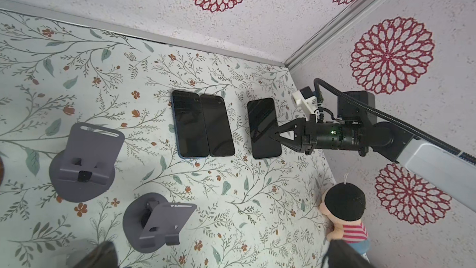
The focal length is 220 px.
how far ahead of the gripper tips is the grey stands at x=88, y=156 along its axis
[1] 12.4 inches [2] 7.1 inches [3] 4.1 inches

2

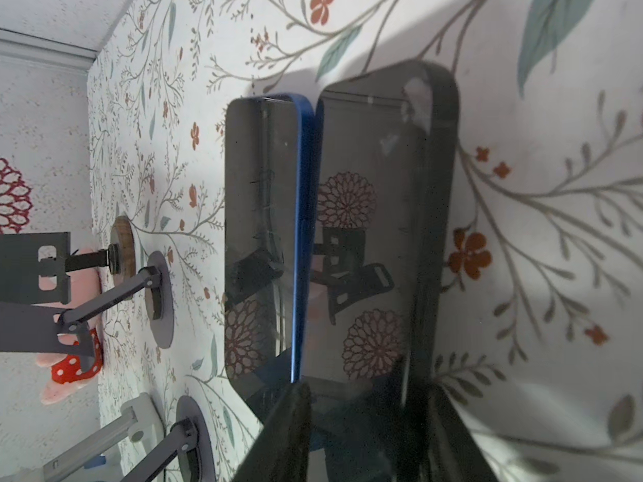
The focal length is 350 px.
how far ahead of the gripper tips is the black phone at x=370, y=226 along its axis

1.1 inches

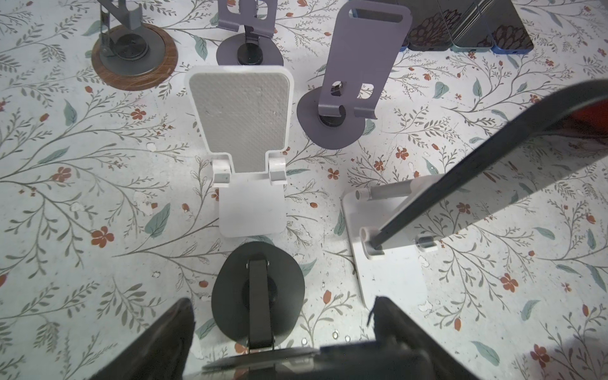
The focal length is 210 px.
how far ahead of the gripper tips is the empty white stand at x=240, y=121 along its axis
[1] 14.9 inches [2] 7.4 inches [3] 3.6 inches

3

